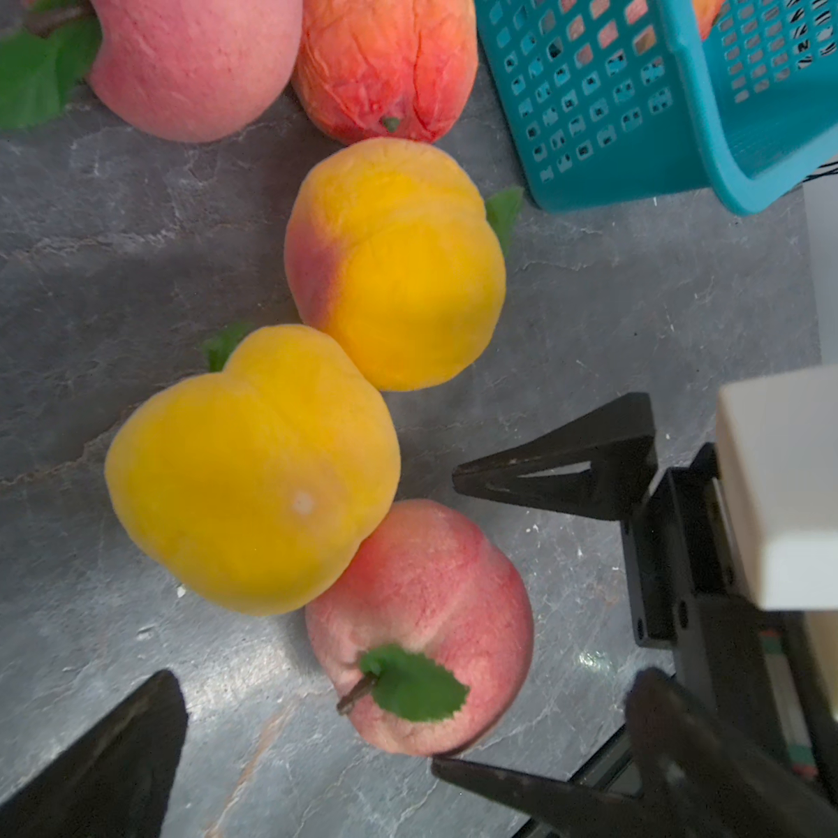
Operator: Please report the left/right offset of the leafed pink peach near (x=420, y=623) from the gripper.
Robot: Looks like 0.5 centimeters right.
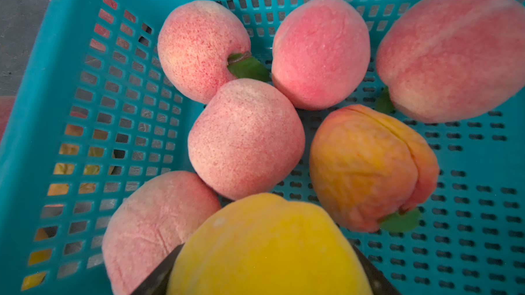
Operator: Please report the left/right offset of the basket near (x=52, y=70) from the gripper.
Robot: Looks like 11.8 centimeters left.
